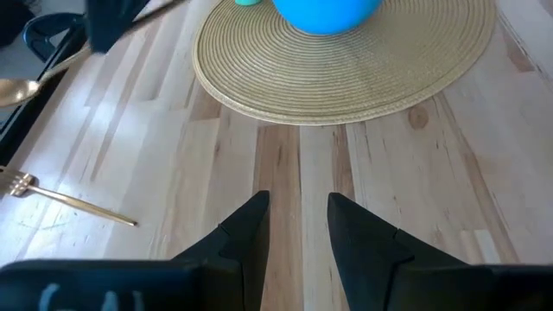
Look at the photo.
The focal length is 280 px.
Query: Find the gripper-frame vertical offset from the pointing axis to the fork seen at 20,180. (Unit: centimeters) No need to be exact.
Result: down by 8
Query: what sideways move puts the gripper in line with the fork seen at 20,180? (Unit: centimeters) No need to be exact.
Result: left by 31
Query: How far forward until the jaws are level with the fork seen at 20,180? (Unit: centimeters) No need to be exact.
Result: 20
